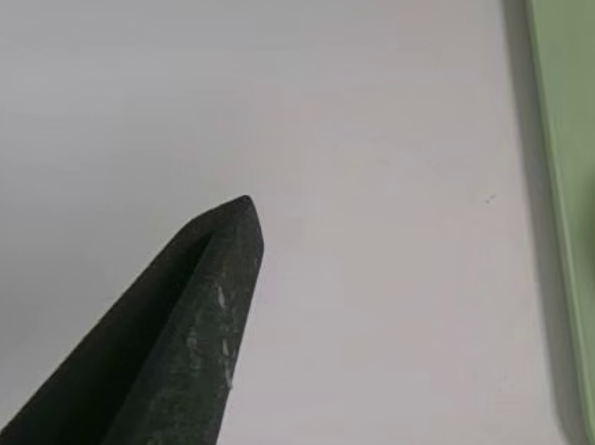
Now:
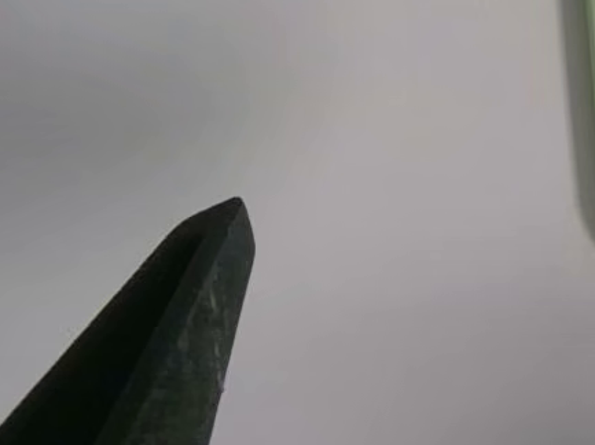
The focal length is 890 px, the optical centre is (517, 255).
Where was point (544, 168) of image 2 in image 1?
[521, 377]
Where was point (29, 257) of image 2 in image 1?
out of view
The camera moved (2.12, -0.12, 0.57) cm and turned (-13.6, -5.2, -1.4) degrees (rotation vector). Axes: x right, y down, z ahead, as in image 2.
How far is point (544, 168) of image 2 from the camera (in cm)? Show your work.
Match in image 1: (521, 377)
Lens distortion: small
Corrected for the turn = (521, 377) rotated by (13.6, 5.2, 1.4) degrees = (602, 166)
Shift in x = 602 − 544 = 58 px
Pixels from centre = 602 − 517 = 85 px
Depth = (focal length × move right − pixels from centre × move ahead) / shift = (890 × 2.12 − 85 × 0.57) / 58 = (1886.8 − 48.45) / 58 = 1838.35 / 58 = 31.7 cm
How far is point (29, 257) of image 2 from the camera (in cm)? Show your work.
Match in image 1: out of view, so can't triangulate
Depth by eye ≈ 29.4 cm
